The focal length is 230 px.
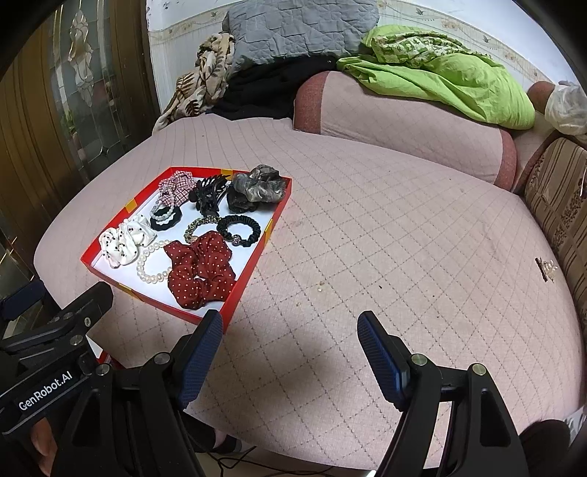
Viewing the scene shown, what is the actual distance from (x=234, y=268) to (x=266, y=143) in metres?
0.418

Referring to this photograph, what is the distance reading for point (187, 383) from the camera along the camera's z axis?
0.213 ft

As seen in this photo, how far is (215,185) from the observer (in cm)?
32.6

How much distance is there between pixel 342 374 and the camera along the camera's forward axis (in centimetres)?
18.7

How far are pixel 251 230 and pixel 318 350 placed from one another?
0.590 ft

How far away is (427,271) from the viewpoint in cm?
27.1

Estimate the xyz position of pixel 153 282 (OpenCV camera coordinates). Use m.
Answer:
(-0.168, 0.036, 0.240)

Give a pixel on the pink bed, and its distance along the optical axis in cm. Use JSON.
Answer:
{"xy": [403, 239], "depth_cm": 31.3}

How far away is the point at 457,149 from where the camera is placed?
498mm

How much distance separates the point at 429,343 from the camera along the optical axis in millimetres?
200

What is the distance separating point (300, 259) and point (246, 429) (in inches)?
7.98

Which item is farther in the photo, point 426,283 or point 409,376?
point 426,283

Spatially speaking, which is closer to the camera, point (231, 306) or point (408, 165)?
point (231, 306)

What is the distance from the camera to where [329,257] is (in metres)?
0.285

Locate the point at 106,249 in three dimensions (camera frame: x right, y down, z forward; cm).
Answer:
(-24.9, -0.5, 23.3)

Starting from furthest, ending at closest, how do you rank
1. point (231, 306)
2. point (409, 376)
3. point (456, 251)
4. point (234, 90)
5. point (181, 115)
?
point (181, 115)
point (234, 90)
point (456, 251)
point (231, 306)
point (409, 376)

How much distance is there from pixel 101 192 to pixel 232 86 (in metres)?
0.601

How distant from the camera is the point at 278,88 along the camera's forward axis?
61.0cm
